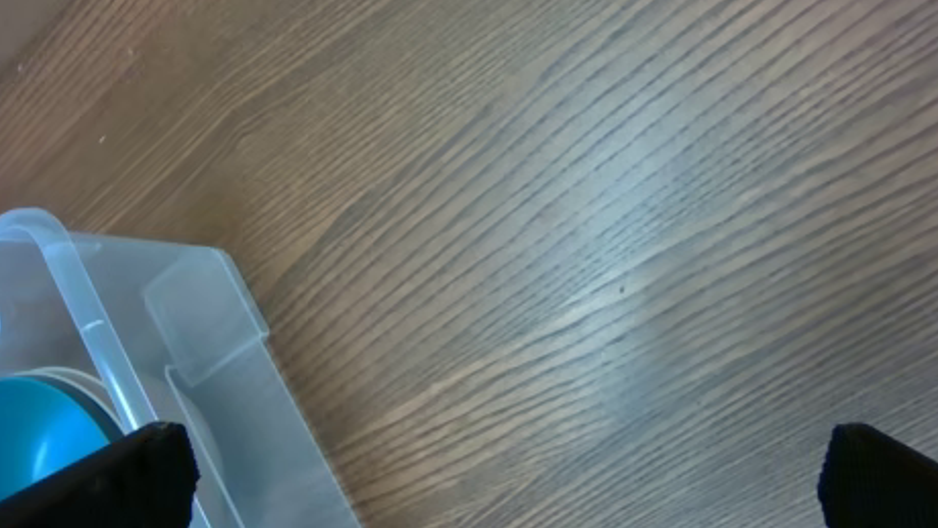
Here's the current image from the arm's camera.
[request] Report the depth value at the container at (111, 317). (Unit: m) No need to be exact. Answer in a sentence.
[reply] The container is at a depth of 0.30 m.
[request] what sideways move puts the gripper in line with the container (m)? No need to be exact. Answer in a sentence.
[reply] The left/right gap between the gripper fingers and the container measures 0.18 m left.
